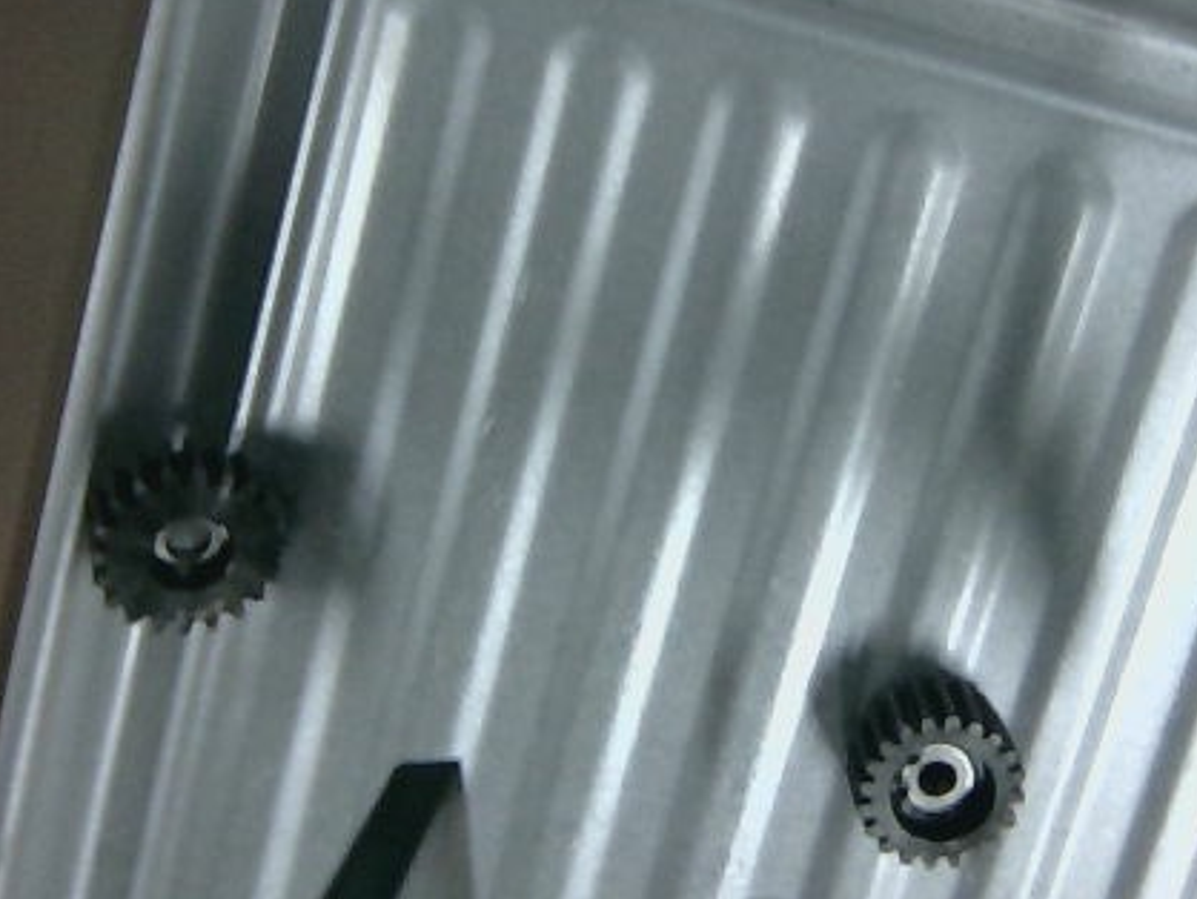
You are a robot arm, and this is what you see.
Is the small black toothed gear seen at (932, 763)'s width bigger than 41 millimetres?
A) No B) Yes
A
